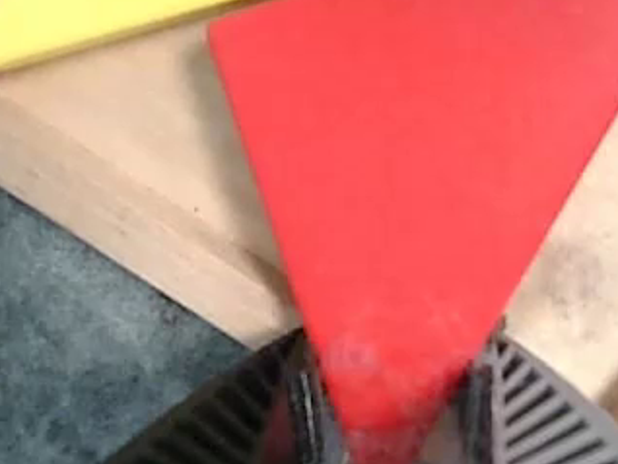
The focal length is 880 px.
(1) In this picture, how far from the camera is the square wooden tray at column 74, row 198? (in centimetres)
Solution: Close to 14 centimetres.
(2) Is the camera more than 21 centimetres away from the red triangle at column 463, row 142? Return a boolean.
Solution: False
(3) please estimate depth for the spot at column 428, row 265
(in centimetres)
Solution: Its depth is about 12 centimetres.
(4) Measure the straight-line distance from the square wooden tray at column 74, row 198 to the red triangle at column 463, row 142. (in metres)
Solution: It comes to 0.06 metres.
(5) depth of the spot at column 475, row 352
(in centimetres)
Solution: Maybe 12 centimetres.
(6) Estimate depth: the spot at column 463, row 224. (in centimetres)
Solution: Somewhere near 12 centimetres.
